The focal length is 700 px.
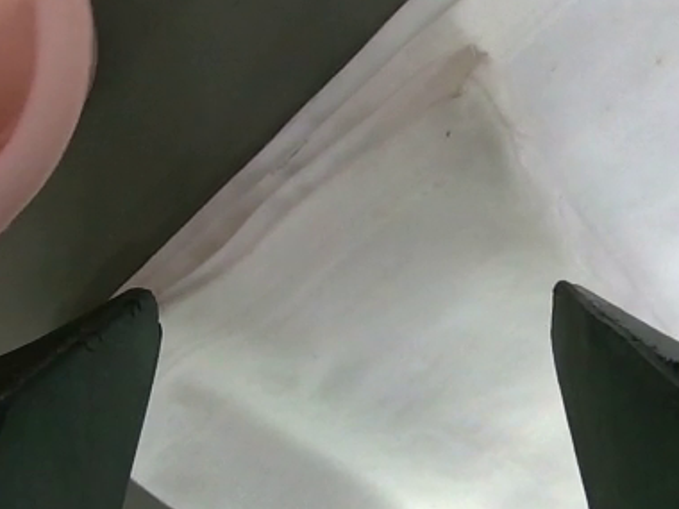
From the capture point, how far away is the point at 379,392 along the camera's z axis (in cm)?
18.1

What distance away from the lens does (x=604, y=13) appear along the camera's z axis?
0.17 metres

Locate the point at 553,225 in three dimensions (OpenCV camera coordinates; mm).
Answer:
(56, -8, 181)

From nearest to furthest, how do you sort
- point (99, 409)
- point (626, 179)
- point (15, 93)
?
1. point (99, 409)
2. point (15, 93)
3. point (626, 179)

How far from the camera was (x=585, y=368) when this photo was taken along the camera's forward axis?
0.13 meters

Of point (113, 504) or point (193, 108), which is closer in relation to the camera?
point (113, 504)

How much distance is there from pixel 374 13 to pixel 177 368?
96 mm

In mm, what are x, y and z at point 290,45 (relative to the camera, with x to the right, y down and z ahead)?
(-11, -49, 160)

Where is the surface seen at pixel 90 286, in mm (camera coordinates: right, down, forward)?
(-59, 7, 166)

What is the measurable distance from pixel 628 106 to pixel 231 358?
12.0cm

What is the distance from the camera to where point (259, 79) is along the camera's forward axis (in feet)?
0.53

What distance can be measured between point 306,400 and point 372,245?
0.04m

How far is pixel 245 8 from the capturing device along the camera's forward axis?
156mm

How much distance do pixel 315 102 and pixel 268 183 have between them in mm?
22

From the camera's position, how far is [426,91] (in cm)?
16.5

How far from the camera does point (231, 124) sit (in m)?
0.16

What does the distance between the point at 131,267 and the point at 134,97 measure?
0.04 meters

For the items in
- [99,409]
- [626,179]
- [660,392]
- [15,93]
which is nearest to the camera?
[660,392]

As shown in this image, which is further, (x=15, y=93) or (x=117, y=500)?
(x=15, y=93)

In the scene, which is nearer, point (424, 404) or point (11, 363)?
point (11, 363)

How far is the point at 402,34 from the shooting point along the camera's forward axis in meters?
0.16

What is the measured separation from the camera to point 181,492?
0.582 ft
